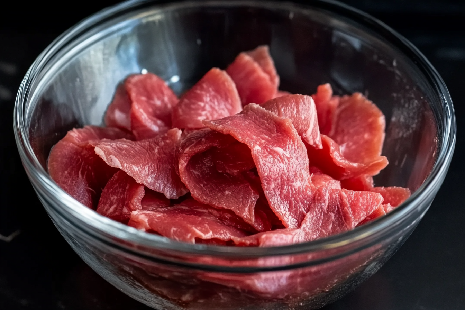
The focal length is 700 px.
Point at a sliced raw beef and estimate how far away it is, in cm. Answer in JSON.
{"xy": [321, 217], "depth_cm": 30.6}
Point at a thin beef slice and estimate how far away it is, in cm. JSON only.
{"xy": [273, 159], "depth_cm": 30.9}
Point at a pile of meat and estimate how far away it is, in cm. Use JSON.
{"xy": [229, 160], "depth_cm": 32.1}
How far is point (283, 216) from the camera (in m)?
0.304
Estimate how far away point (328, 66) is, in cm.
42.3
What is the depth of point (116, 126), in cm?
38.8
